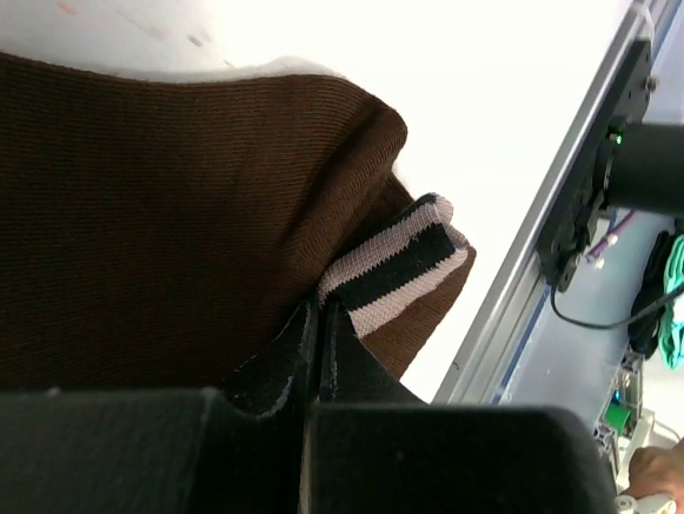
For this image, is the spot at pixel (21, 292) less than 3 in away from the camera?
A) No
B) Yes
A

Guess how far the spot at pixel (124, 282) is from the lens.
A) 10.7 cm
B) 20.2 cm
A

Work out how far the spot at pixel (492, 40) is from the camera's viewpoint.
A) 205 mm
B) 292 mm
A

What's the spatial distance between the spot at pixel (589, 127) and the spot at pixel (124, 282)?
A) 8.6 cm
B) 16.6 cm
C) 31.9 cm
C

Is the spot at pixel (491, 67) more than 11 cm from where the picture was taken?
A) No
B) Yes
B

